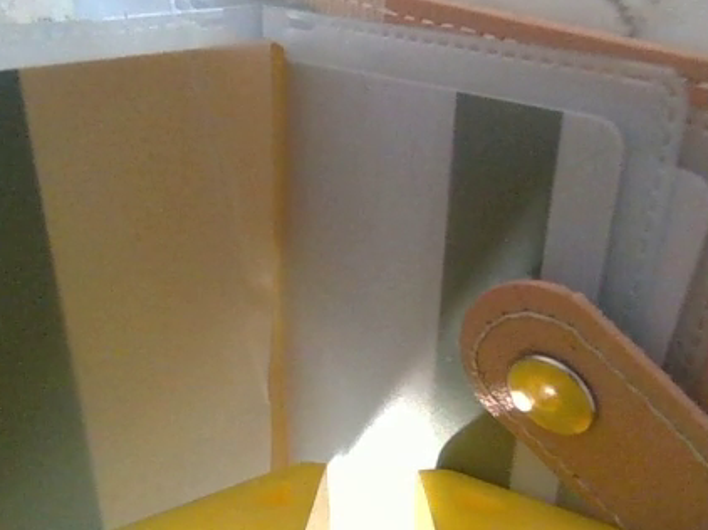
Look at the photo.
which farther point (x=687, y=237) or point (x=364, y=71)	Point (x=364, y=71)
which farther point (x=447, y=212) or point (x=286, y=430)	Point (x=286, y=430)
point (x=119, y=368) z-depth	8.3 centimetres
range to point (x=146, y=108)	7.5 centimetres
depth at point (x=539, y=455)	7.6 centimetres
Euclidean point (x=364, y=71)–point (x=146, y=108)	2.8 centimetres
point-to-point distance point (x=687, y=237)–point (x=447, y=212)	2.7 centimetres
